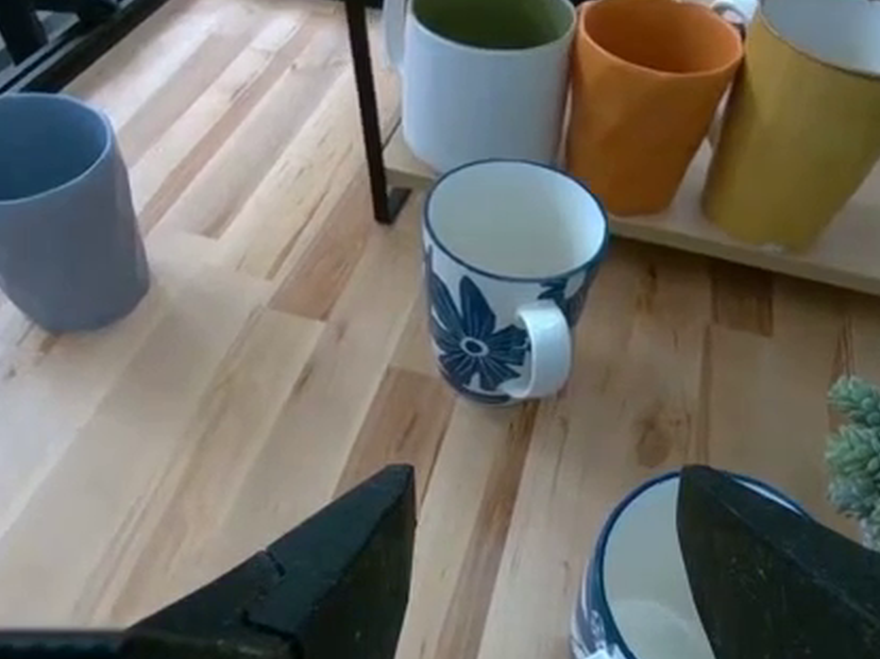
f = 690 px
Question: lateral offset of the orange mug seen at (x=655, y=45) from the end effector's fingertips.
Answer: 8.3 cm right

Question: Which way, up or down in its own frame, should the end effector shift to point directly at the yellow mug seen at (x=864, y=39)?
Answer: up

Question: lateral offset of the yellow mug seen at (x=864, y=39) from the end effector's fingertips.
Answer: 17.4 cm right

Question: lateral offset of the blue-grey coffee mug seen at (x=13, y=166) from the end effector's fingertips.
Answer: 26.4 cm left

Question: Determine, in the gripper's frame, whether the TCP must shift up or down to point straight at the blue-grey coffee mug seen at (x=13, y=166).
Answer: up

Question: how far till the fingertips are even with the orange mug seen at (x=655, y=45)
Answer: 34.4 cm

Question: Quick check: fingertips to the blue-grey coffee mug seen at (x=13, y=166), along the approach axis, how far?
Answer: 27.8 cm

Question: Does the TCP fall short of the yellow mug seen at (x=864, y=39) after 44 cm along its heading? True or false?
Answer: false

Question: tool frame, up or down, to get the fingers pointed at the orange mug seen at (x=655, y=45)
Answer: up

